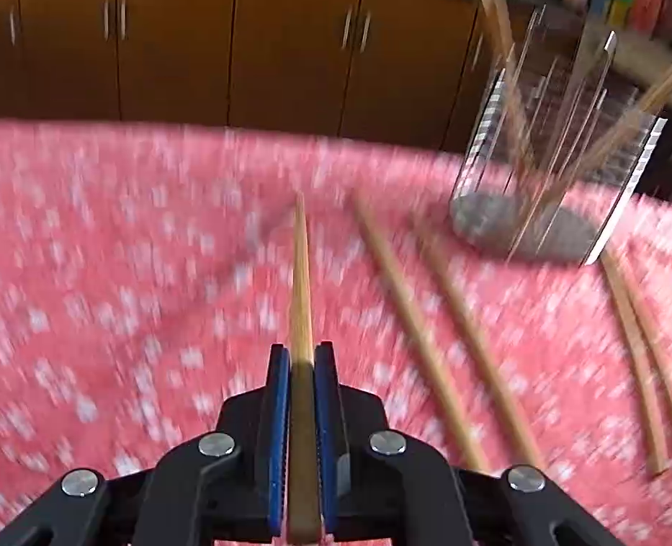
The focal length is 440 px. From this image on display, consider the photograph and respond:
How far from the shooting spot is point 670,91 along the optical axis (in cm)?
25.2

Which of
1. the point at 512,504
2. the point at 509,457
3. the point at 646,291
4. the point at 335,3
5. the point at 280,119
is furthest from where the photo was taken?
the point at 280,119

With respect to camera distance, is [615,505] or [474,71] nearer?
[615,505]

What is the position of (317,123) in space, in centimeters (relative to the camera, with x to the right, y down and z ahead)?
(-5.9, -49.7, 142.3)

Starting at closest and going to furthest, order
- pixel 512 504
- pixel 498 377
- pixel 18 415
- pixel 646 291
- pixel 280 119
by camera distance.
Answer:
pixel 512 504
pixel 18 415
pixel 498 377
pixel 646 291
pixel 280 119

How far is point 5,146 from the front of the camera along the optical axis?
1.021 feet

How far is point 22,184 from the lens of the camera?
0.280 metres

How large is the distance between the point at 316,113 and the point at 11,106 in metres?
1.134

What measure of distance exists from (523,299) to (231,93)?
127.9 centimetres

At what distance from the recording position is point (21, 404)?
0.536ft

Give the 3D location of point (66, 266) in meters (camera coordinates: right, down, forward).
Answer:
(-0.161, -0.002, 0.233)

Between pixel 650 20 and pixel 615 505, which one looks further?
pixel 650 20

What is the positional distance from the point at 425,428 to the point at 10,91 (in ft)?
5.598

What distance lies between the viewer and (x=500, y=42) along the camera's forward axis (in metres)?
0.233

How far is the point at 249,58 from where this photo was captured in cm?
124.3

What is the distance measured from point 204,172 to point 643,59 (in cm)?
123.4

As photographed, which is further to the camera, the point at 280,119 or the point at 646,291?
the point at 280,119

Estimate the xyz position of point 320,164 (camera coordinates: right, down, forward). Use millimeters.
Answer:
(-12, -91, 367)

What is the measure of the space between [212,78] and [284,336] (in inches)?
50.51

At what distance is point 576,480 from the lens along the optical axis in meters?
0.186

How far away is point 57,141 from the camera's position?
332mm

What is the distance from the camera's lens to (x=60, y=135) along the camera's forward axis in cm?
34.0

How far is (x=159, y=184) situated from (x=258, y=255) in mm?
107
